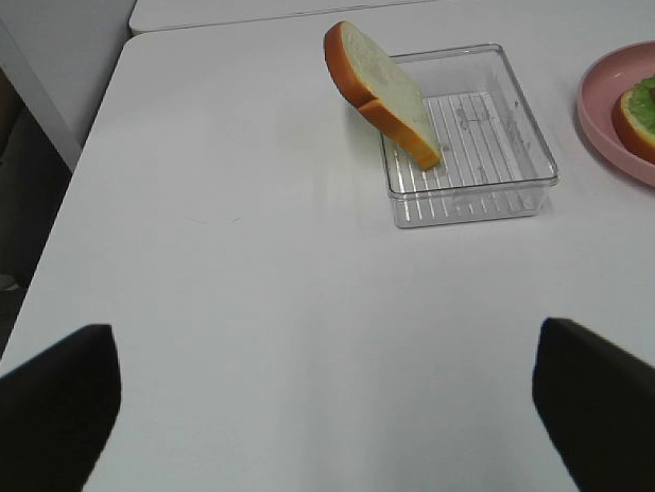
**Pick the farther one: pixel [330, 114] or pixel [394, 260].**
pixel [330, 114]

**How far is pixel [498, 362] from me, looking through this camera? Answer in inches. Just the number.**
14.5

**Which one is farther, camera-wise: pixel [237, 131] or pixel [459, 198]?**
pixel [237, 131]

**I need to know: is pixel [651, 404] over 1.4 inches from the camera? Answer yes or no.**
Yes

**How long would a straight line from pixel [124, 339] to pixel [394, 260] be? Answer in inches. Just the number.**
8.7

